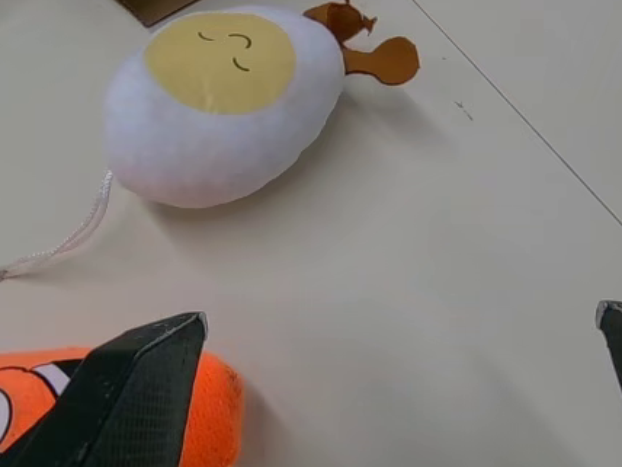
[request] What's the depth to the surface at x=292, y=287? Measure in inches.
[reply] Roughly 8.2in from the viewpoint.
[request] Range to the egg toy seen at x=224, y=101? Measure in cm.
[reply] The camera is 19.7cm from the egg toy seen at x=224, y=101.
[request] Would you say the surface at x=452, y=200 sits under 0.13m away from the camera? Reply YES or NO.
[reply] NO.
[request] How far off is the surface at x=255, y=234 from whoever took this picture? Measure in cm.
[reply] Somewhere near 22.0cm.
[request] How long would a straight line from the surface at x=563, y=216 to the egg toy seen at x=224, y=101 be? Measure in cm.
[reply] 14.3cm or so.
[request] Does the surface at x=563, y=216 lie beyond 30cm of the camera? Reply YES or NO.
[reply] NO.
